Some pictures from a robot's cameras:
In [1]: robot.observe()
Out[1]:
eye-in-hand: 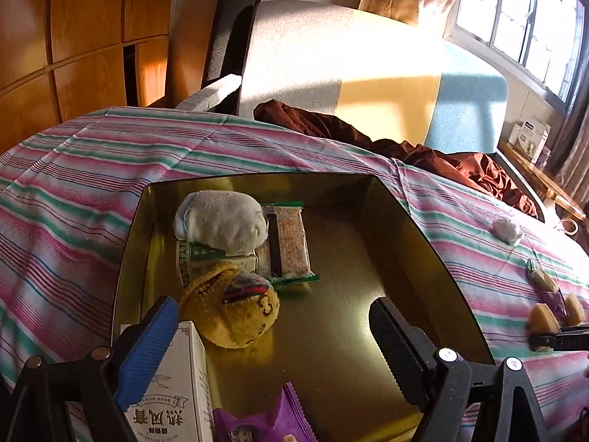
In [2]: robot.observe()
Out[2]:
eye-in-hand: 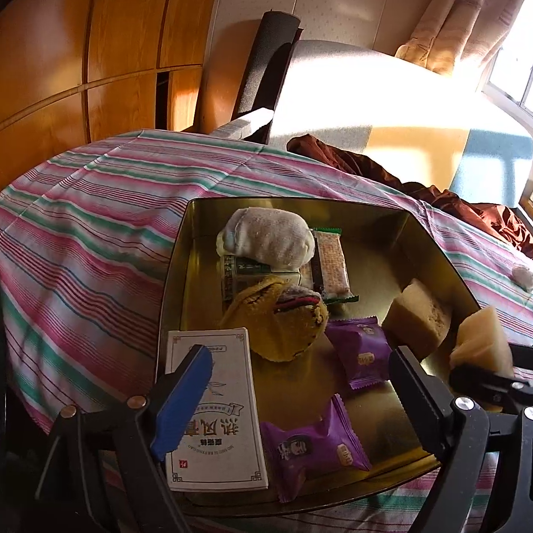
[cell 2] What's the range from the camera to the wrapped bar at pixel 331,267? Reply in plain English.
That's 26.5cm.
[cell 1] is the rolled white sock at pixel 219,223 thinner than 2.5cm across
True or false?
False.
